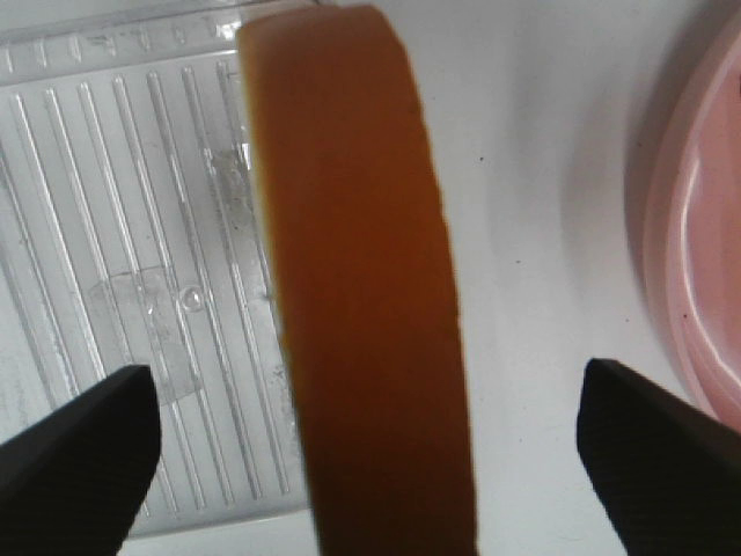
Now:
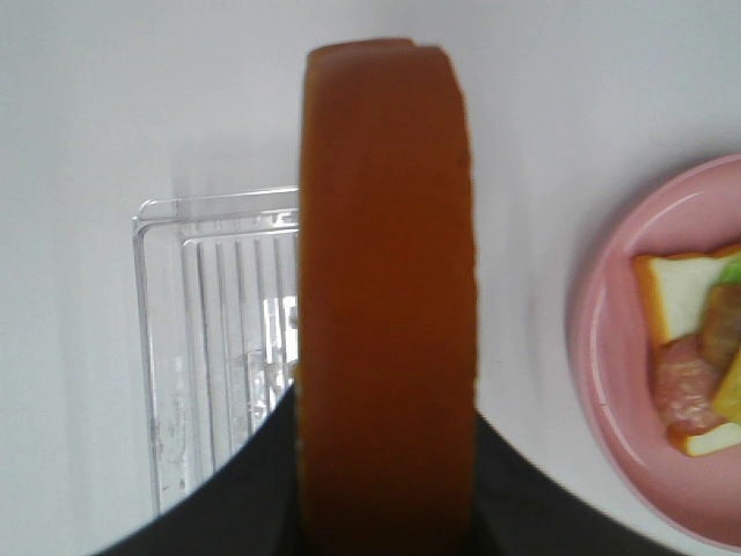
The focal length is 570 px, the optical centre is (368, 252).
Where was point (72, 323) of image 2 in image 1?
out of view
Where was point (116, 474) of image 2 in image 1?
out of view
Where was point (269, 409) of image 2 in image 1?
[158, 360]
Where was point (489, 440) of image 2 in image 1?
on the gripper
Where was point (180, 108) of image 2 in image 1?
out of view
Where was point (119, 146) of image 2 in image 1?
out of view
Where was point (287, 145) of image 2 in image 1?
out of view
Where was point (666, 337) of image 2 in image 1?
out of view
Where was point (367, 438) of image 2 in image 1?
moved
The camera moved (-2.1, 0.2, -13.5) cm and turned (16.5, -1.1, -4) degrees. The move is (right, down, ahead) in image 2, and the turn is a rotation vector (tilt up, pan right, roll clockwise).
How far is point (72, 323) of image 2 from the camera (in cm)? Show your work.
Match in image 1: out of view, so can't triangulate
Depth ≈ 32.6 cm
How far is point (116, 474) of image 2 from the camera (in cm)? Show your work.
Match in image 1: out of view, so can't triangulate
Depth ≈ 32.5 cm
